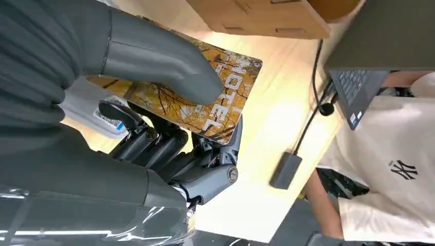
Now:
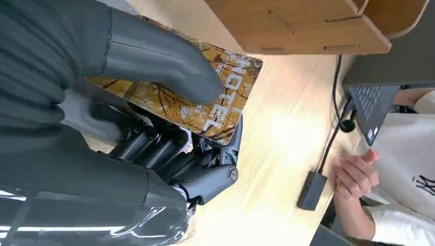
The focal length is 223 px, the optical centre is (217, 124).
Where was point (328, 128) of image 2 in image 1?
[306, 111]
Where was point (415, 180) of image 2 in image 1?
[392, 164]
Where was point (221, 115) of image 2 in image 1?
moved
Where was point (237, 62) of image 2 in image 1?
moved
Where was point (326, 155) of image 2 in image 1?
[302, 137]
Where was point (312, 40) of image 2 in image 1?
[265, 22]
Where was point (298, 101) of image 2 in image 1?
[272, 83]
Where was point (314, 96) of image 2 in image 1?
[290, 78]
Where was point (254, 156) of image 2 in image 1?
hidden
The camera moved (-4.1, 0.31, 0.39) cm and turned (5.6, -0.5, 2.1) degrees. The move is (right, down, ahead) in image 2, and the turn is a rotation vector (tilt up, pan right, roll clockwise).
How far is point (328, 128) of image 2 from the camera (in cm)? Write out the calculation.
Same point in image 1: (306, 111)
Lens distortion: small
Corrected for the turn = (306, 111) rotated by (-5.6, 0.5, -2.1) degrees = (308, 130)
Parallax in x = 308 - 328 = -20 px
Pixels from centre = 308 - 217 = 91 px
Depth = (focal length * move right - pixels from centre * move ahead) / parallax = (223 * (-4.1) - 91 * 0.39) / (-20) = (-914.3 - 35.49) / (-20) = -949.79 / (-20) = 47.5 cm
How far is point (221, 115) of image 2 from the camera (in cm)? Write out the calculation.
Same point in image 1: it moved, so can't triangulate
Depth: about 13.0 cm
